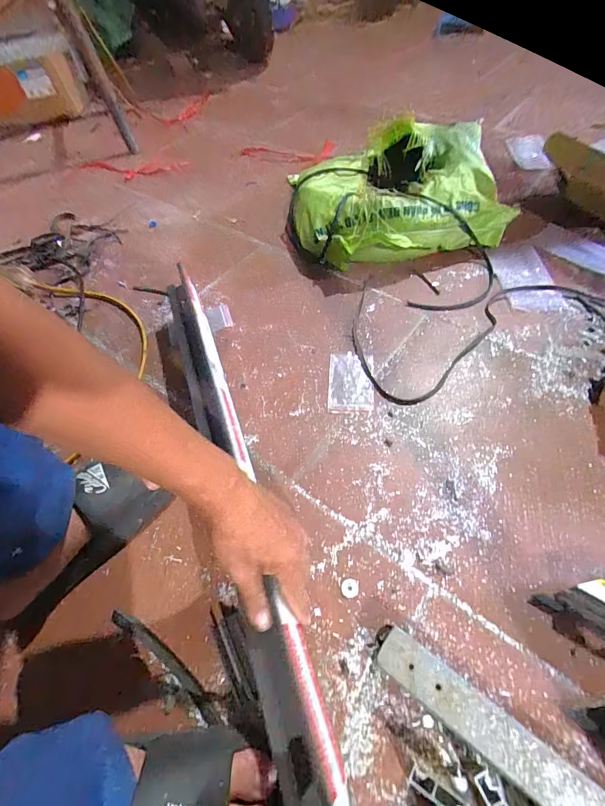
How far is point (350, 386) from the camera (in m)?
0.61
